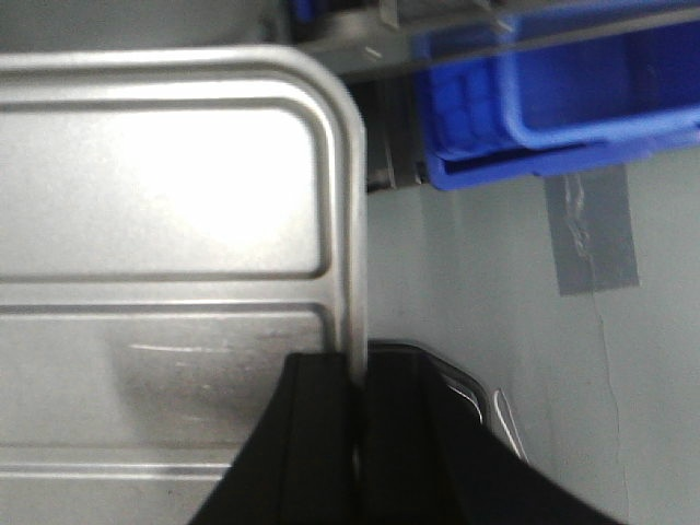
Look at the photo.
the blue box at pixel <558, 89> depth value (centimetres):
72.9
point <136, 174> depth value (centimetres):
12.3
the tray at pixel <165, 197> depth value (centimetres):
12.4
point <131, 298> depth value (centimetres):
13.1
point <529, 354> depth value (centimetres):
98.7
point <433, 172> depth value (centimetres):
65.5
